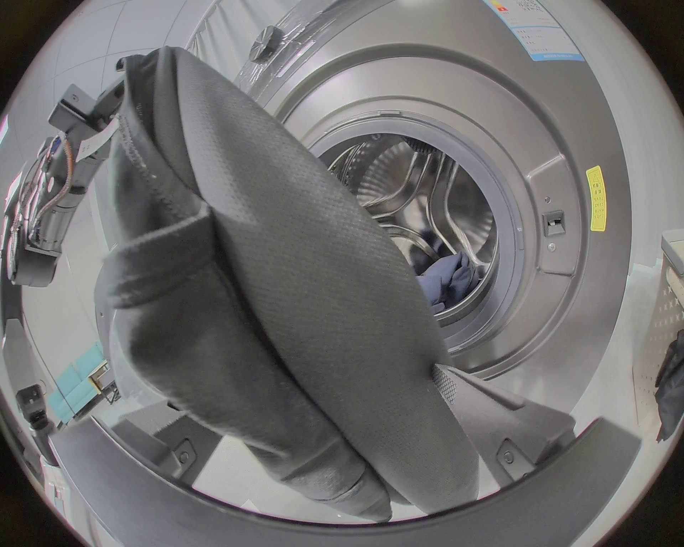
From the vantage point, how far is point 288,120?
196mm

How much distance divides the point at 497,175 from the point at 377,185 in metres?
0.377

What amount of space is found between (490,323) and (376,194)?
1.341 feet

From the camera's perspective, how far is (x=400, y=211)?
451 millimetres

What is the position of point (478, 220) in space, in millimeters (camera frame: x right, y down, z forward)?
(329, -129, 379)

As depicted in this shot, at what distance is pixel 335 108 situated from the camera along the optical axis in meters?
0.163

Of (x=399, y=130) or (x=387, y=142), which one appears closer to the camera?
(x=399, y=130)

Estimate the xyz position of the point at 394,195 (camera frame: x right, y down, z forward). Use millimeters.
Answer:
(130, -198, 438)

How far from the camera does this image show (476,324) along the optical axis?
0.600 feet

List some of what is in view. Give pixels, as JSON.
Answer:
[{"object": "cloth", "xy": [284, 286]}]

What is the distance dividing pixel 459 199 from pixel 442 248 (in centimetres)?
12.7

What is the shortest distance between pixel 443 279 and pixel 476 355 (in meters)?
0.188

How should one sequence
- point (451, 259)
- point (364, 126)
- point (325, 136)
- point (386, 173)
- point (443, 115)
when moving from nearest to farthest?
point (443, 115) → point (364, 126) → point (325, 136) → point (451, 259) → point (386, 173)

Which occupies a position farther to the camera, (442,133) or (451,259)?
(451,259)

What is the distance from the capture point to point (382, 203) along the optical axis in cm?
46.6

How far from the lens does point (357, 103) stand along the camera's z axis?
15.0cm

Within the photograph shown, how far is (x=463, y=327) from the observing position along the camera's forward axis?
0.202 m

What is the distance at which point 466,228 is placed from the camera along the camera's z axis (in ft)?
1.292
